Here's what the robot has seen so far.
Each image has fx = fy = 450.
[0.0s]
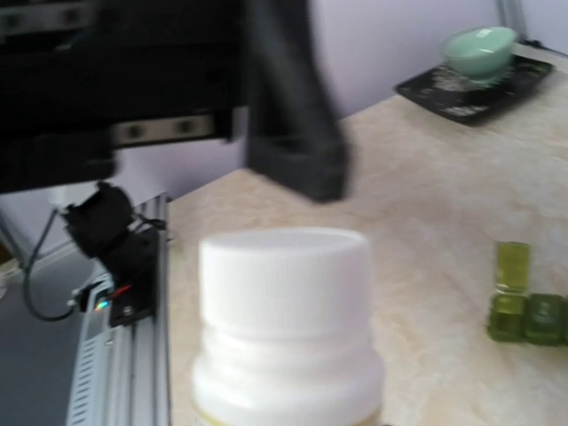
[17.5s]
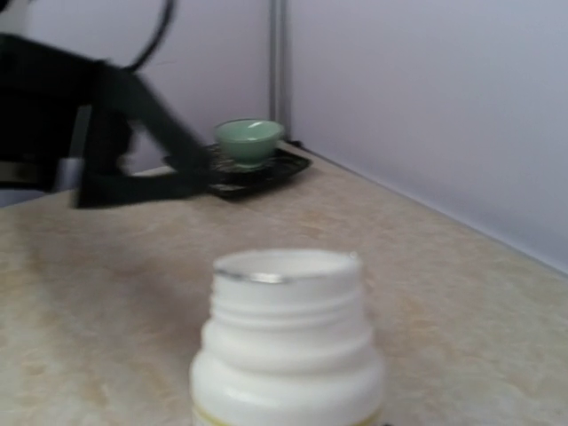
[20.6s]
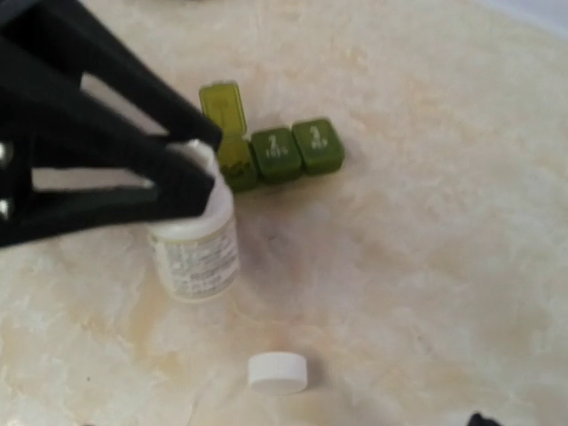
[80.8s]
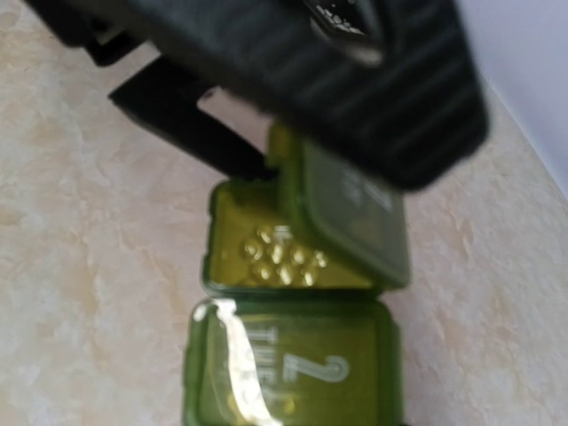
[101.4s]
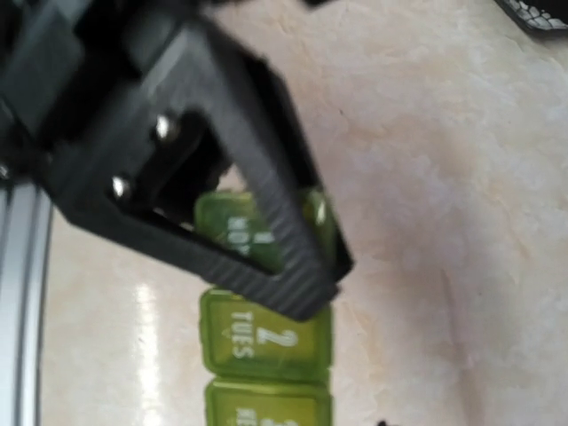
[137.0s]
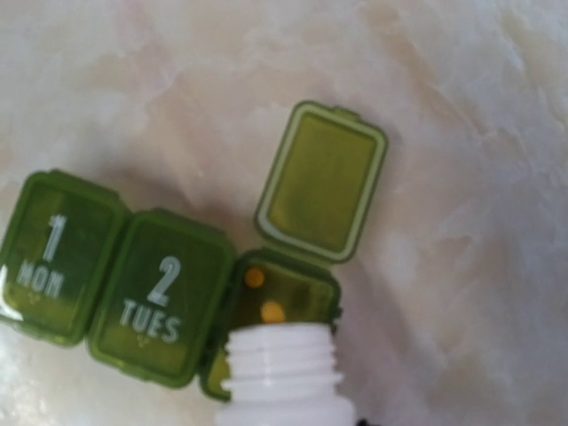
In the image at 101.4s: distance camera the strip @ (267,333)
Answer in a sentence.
The range from the camera to the strip @ (267,333) is 5.2 inches.
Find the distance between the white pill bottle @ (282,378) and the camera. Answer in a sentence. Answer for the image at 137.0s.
The distance from the camera to the white pill bottle @ (282,378) is 3.4 inches.
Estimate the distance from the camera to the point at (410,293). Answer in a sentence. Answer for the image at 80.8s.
Along the camera's viewing axis, the point at (410,293) is 13.0 inches out.
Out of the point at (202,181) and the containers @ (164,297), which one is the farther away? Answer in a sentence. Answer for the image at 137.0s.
Seen from the camera, of the point at (202,181) and the containers @ (164,297) the further one is the point at (202,181).
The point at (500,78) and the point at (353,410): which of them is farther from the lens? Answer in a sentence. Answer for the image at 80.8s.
Of the point at (500,78) and the point at (353,410), the one farther from the camera is the point at (500,78).
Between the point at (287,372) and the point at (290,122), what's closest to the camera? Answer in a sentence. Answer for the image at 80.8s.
The point at (287,372) and the point at (290,122) differ in depth, and the closer of them is the point at (290,122).
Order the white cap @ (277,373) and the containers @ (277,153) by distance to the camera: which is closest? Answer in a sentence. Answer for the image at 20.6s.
Out of the white cap @ (277,373) and the containers @ (277,153), closest to the camera is the white cap.
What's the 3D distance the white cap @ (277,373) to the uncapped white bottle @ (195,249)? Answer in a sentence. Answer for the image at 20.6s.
Going straight from the white cap @ (277,373) to the uncapped white bottle @ (195,249) covers 3.1 inches.
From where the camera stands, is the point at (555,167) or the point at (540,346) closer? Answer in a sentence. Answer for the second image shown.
Of the point at (540,346) and the point at (555,167), the one nearer the lens is the point at (540,346).
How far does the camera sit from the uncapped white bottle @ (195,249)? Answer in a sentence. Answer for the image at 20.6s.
The uncapped white bottle @ (195,249) lies at roughly 6.3 inches from the camera.
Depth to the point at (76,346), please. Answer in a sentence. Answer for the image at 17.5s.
The distance between the lens and the point at (76,346) is 15.9 inches.
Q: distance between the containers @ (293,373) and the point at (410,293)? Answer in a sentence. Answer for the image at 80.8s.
The distance of the containers @ (293,373) from the point at (410,293) is about 10.7 inches.
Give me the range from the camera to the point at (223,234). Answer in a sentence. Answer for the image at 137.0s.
The range from the camera to the point at (223,234) is 4.5 inches.
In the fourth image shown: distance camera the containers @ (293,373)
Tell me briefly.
The containers @ (293,373) sit 3.0 inches from the camera.
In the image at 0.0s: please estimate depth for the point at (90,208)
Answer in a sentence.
As far as I can tell, the point at (90,208) is 20.8 inches from the camera.
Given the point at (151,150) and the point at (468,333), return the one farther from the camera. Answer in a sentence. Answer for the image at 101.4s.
Checking the point at (151,150) against the point at (468,333), the farther from the camera turns out to be the point at (468,333).
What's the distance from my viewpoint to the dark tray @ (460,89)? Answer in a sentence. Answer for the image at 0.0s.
From the lens, the dark tray @ (460,89) is about 26.6 inches away.
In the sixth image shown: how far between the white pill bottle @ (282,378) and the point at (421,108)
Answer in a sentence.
Measured point to point, the white pill bottle @ (282,378) and the point at (421,108) are 4.1 inches apart.
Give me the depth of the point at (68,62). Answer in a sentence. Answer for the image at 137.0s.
Measured from the camera, the point at (68,62) is 5.3 inches away.
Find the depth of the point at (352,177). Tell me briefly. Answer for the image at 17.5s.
The camera depth at the point at (352,177) is 30.3 inches.
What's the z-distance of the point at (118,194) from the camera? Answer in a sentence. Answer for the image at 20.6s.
The point at (118,194) lies at roughly 5.8 inches from the camera.
